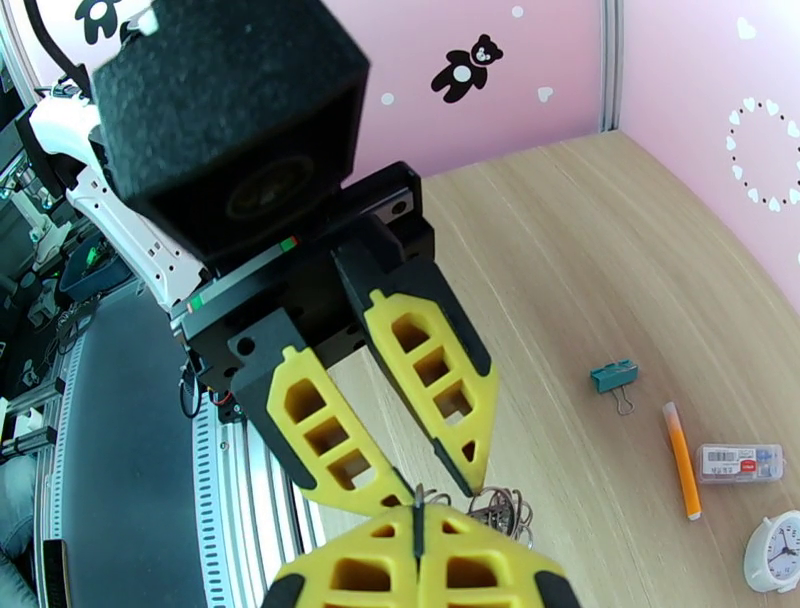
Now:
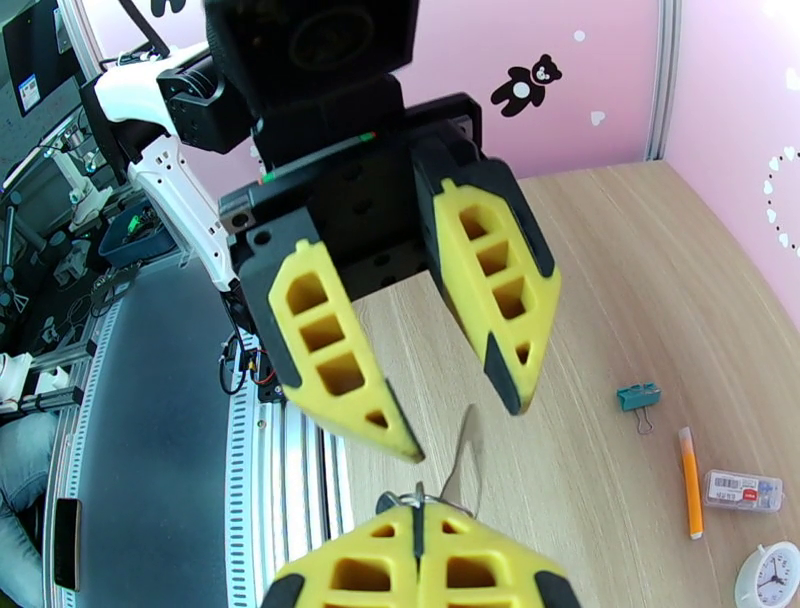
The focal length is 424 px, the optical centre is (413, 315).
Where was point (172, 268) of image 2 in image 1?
[129, 296]
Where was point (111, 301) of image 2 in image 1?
[75, 336]
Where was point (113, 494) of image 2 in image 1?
[93, 530]
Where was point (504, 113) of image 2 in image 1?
[446, 99]
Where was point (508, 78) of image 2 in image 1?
[447, 63]
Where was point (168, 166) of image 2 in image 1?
[104, 189]
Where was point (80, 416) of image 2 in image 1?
[56, 455]
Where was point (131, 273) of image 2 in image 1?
[92, 306]
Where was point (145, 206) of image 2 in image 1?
[100, 237]
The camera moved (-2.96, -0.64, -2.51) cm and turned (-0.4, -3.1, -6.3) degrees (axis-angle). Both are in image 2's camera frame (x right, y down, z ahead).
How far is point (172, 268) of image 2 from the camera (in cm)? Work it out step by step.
Match in image 1: (129, 296)
Lens distortion: too large to triangulate
Depth: about 75.1 cm
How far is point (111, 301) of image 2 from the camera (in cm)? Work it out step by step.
Match in image 1: (75, 336)
Lens distortion: too large to triangulate
Depth: about 72.7 cm
